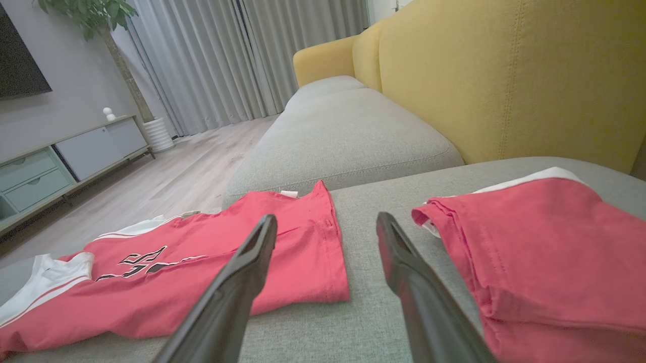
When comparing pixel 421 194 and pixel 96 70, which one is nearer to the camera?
pixel 421 194

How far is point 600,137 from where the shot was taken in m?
0.420

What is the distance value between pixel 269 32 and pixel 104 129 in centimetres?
215.0

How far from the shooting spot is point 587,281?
0.449 feet

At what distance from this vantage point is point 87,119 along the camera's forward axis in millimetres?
2331

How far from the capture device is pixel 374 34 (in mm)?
1381

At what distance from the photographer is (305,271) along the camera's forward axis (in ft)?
0.697

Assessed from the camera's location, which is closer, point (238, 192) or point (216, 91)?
point (238, 192)

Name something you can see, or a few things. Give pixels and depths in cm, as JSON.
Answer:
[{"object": "folded red garment", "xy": [545, 252], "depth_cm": 15.6}, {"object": "low cabinet", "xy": [61, 156], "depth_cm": 176.0}]

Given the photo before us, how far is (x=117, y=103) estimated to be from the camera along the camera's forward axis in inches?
106.96

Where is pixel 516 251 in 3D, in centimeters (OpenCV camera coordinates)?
(12.6, 3.3, 15.9)

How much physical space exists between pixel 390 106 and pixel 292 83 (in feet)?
9.416

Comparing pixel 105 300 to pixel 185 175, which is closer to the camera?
pixel 105 300

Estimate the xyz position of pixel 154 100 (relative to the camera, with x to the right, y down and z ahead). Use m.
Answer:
(-2.260, -1.359, 3.273)

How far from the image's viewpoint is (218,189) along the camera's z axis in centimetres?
151.4

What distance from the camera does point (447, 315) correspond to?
62mm

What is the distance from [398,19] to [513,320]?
44.72 inches

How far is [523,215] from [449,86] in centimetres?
48.7
